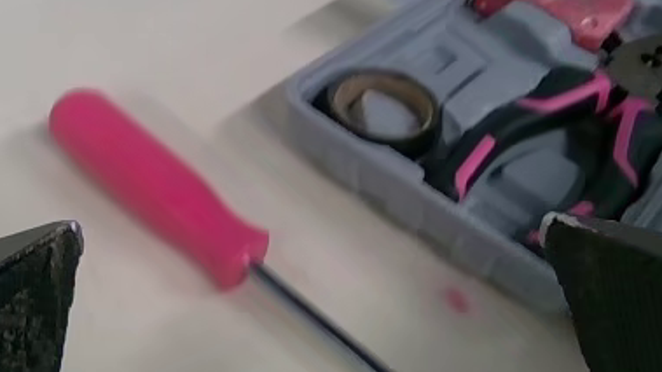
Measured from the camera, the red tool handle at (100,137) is 8.5 in away.
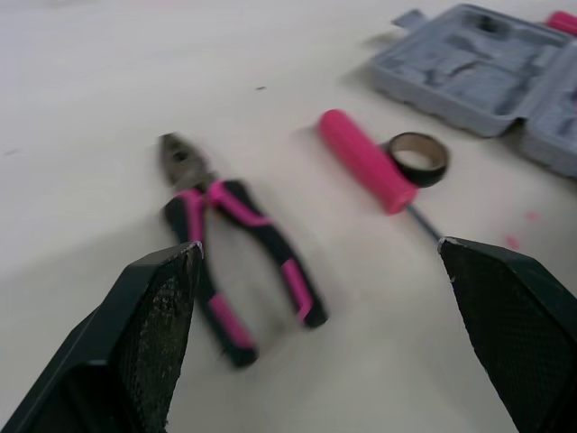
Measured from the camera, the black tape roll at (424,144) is 9.1 in away.
